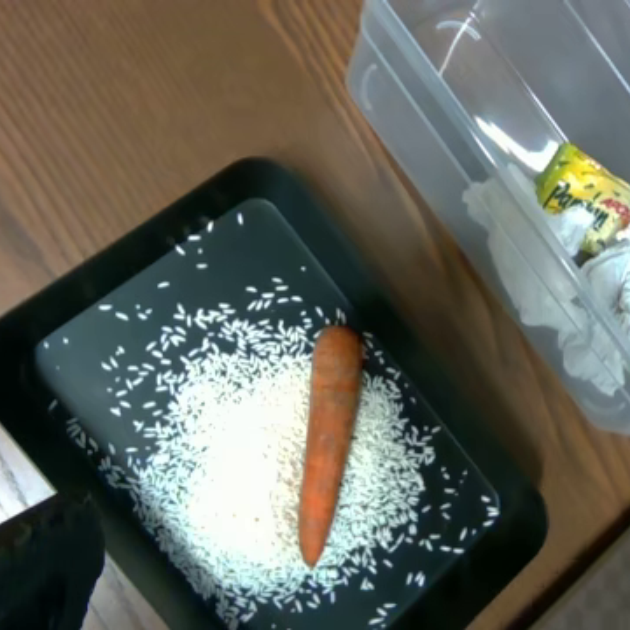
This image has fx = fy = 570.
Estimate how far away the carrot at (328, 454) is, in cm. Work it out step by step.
Physical size ≈ 12.8 cm
Edges: (319, 558), (341, 326)
Size in pixels = √((341 − 319)² + (558 − 326)²) = 233 px
Depth = focal length × physical size ÷ size in pixels = 570 × 12.8 ÷ 233 = 31.3 cm
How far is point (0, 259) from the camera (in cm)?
30.2
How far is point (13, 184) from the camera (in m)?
0.308
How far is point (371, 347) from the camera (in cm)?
34.1
